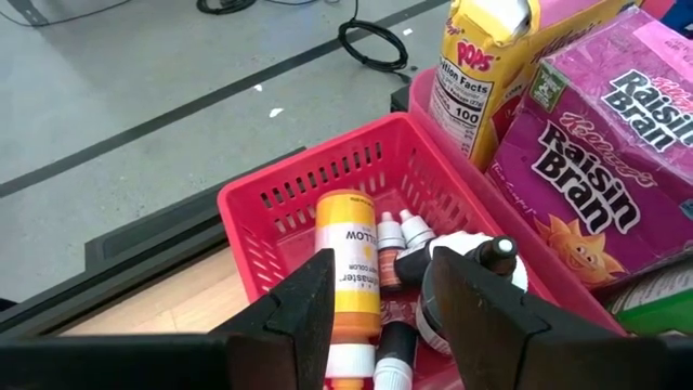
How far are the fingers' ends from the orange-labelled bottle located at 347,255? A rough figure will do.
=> 7 cm.
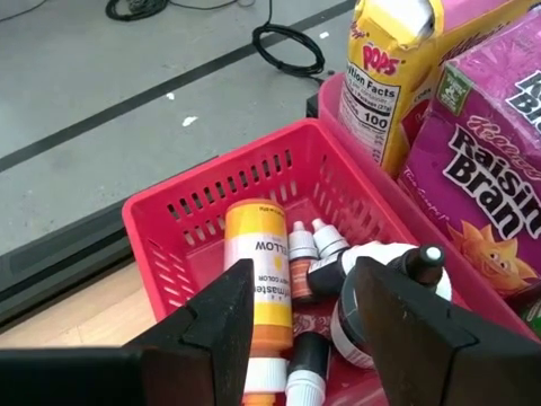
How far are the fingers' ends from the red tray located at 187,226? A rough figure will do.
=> 11 cm.
